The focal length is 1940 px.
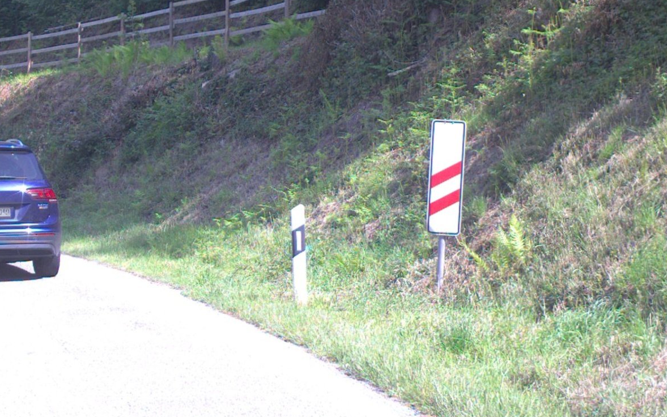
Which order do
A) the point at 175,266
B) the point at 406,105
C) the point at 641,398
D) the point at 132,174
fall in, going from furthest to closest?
the point at 132,174
the point at 406,105
the point at 175,266
the point at 641,398

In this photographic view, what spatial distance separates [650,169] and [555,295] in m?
1.31

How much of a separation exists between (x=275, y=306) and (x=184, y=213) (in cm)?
1191

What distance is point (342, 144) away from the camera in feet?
86.7

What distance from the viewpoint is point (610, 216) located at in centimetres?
1436

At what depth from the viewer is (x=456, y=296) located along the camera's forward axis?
16600 millimetres

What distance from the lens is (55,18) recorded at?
5510cm

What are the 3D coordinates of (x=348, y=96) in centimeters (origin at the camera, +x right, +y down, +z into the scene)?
(22, -161, 2798)

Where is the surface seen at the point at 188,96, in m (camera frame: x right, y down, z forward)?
(-2.64, -2.05, 35.51)

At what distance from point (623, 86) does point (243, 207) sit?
10.0 m

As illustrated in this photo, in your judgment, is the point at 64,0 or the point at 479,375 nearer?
the point at 479,375

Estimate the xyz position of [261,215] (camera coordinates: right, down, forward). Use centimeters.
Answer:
(-96, 9, 2610)

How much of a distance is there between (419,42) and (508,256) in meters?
10.6

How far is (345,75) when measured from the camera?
28.4 m

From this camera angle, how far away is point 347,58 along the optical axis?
28731 mm

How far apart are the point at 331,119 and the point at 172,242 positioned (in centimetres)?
288

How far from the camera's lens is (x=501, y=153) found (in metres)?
19.7

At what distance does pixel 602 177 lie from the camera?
16059mm

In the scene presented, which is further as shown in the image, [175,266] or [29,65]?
[29,65]

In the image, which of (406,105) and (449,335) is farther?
(406,105)

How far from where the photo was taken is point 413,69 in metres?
26.4

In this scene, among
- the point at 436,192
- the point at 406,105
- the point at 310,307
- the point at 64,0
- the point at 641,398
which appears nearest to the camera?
the point at 641,398

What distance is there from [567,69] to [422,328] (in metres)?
6.00
